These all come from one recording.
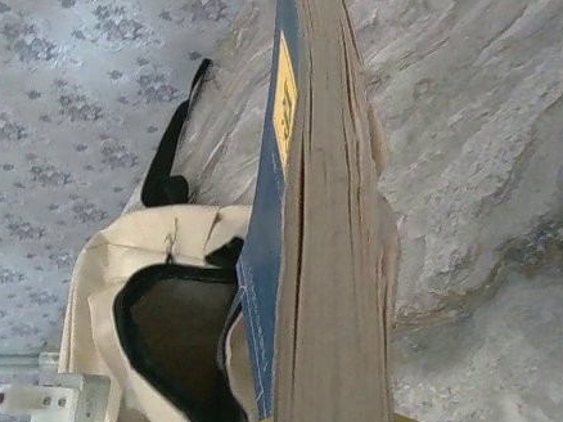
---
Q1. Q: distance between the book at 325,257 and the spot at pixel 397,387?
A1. The distance is about 9.5 inches.

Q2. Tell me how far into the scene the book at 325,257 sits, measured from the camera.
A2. Depth: 2.7 inches.

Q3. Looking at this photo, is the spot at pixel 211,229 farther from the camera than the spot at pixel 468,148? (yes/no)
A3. Yes.

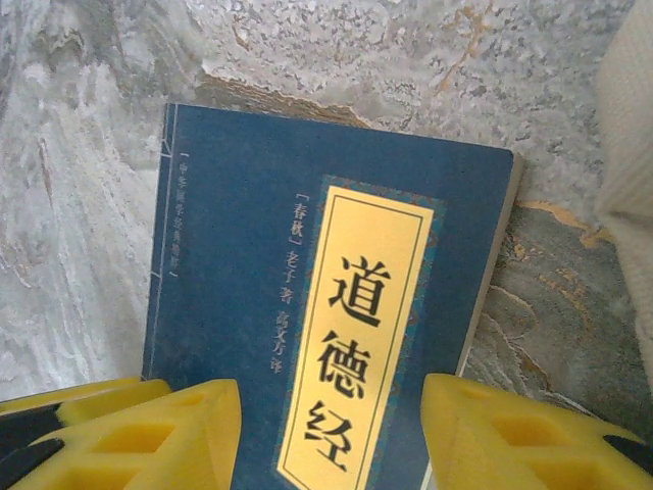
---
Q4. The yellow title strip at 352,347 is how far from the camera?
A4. Looks like 4.2 inches.

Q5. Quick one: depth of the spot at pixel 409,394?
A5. That's 3.8 inches.

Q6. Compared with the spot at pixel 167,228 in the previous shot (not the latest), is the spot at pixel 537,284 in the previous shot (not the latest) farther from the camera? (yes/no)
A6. No.

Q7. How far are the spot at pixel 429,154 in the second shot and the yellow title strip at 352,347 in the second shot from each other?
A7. Roughly 2.1 inches.

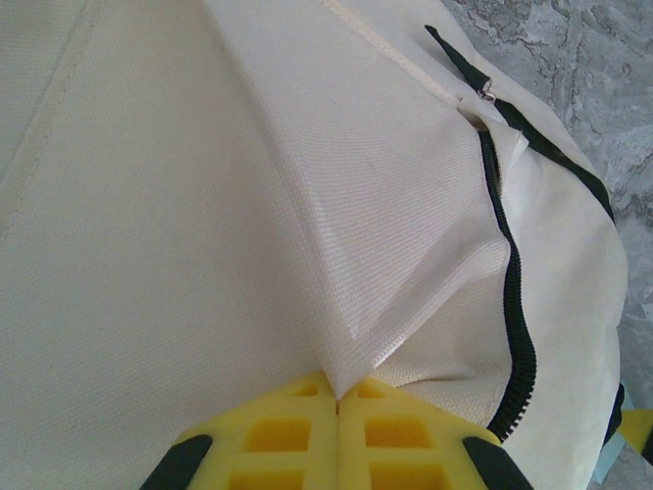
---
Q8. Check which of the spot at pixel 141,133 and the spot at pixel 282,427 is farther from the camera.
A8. The spot at pixel 141,133 is deeper.

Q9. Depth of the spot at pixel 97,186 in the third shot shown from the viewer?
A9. Maybe 4.8 inches.

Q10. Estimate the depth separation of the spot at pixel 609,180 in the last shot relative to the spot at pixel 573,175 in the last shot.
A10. Just about 3.5 inches.

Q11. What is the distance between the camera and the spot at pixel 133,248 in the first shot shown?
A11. Maybe 19.6 inches.

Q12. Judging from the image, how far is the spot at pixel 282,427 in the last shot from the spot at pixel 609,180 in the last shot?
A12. Estimated: 15.5 inches.

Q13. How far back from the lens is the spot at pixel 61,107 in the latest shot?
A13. Maybe 4.8 inches.

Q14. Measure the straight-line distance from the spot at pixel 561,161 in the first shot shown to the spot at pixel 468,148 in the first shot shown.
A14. I get 2.1 inches.

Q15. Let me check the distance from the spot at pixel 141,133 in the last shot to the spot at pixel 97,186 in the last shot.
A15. approx 0.9 inches

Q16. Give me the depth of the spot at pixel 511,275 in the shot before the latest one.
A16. Its depth is about 3.6 inches.

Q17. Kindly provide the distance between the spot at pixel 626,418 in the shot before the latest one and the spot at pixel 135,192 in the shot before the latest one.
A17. About 7.9 inches.

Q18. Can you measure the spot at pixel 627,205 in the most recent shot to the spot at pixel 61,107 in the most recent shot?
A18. ~17.2 inches

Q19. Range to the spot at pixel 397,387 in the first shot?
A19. 11.1 inches, roughly.

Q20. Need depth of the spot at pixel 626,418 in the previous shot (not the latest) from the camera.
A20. Looks like 3.1 inches.

